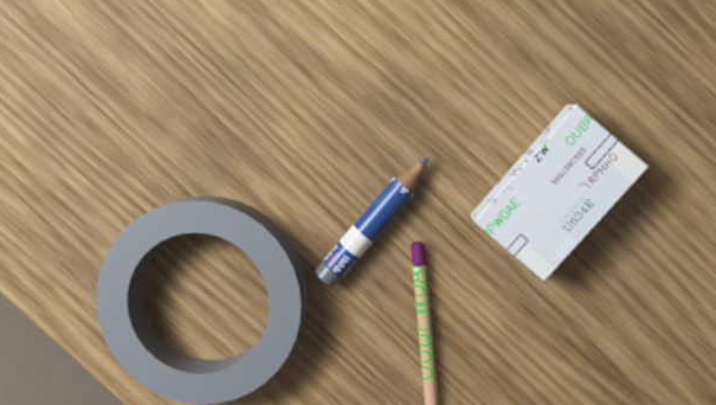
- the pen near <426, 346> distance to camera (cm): 42.8
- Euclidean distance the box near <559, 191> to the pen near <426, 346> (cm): 10.9
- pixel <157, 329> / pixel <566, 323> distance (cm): 22.5
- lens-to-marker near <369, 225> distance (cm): 41.6
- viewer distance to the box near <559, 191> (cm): 39.4
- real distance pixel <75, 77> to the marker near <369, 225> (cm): 18.0
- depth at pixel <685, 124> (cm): 41.2
